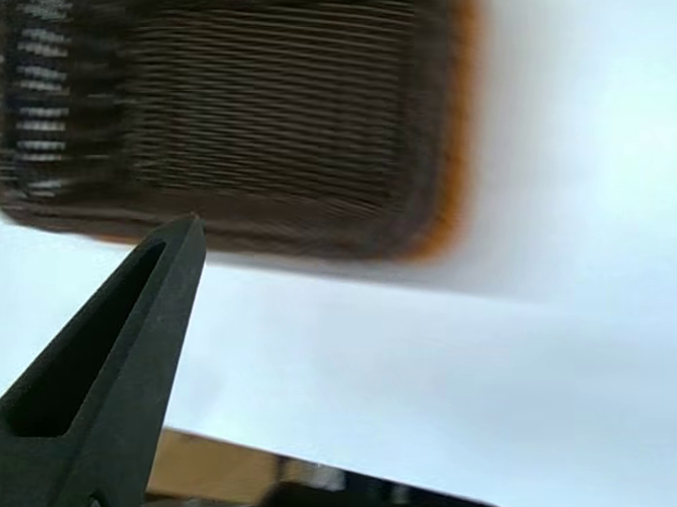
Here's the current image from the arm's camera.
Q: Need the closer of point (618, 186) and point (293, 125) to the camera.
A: Point (618, 186).
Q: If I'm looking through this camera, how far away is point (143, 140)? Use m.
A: Approximately 0.526 m.
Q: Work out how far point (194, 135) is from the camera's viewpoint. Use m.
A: Approximately 0.514 m.
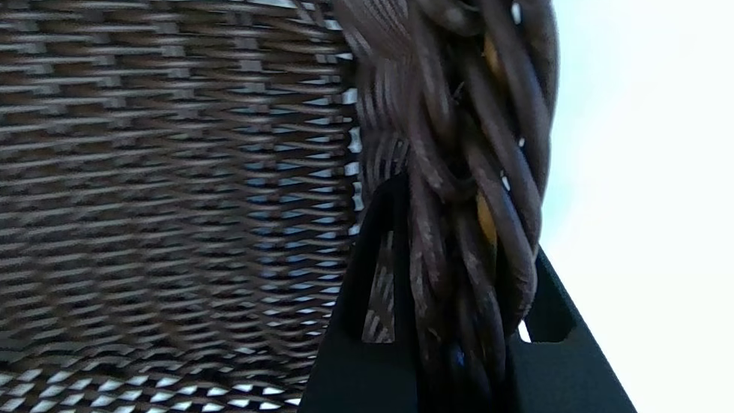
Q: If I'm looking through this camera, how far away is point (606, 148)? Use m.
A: Approximately 0.201 m.
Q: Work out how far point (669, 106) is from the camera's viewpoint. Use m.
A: Approximately 0.195 m.
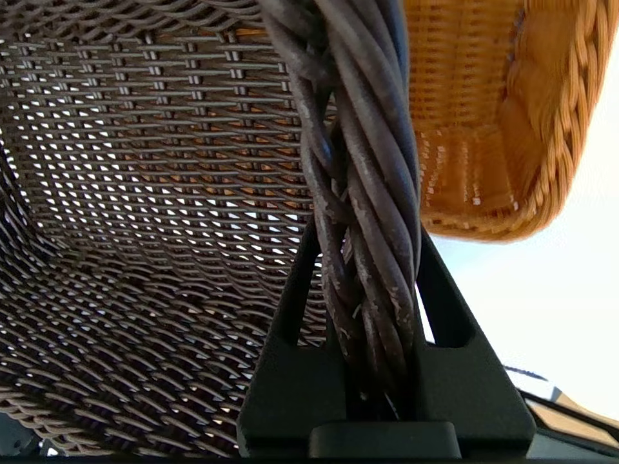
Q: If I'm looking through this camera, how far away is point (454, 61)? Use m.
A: Approximately 0.280 m.
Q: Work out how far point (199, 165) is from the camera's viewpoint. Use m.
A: Approximately 0.250 m.
